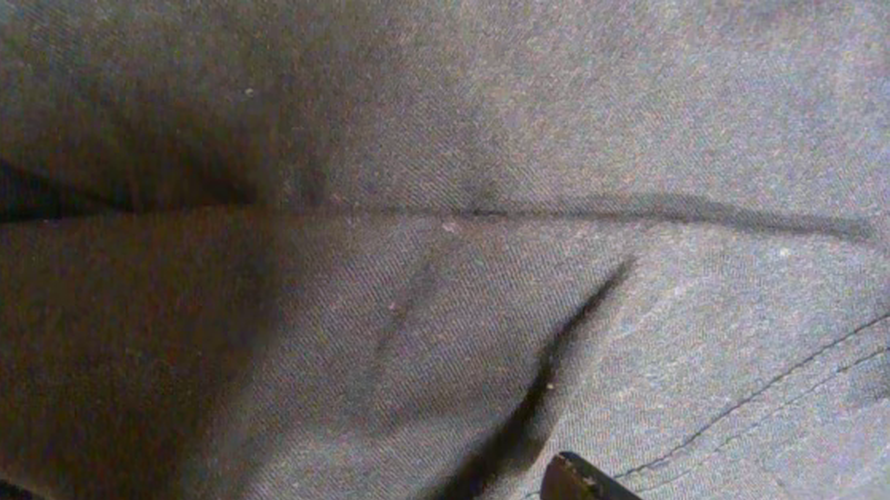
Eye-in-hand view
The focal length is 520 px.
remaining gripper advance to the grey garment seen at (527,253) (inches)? About 0.8 inches along the axis.
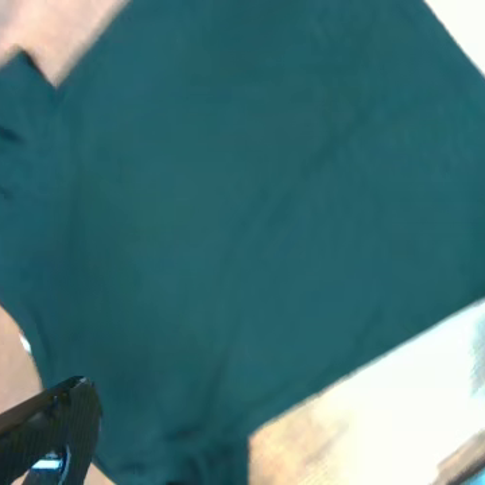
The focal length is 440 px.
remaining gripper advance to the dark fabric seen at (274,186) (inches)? About 13.5 inches along the axis.
